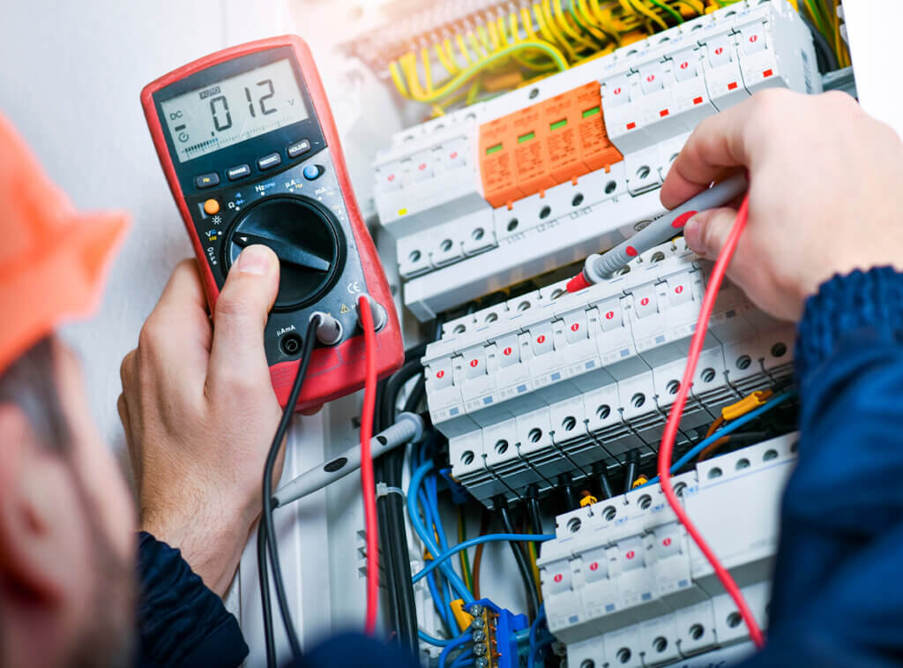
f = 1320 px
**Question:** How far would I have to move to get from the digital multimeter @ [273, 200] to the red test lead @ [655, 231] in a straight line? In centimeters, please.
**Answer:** 19.3 centimetres

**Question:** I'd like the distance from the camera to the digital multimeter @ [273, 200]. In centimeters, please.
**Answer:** 66.5 centimetres

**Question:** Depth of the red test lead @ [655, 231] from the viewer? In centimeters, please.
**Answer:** 60.4 centimetres

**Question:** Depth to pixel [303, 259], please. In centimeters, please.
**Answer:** 65.3 centimetres

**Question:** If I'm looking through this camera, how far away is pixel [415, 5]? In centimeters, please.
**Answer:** 79.1 centimetres

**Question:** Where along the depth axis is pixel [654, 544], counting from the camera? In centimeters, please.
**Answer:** 57.3 centimetres

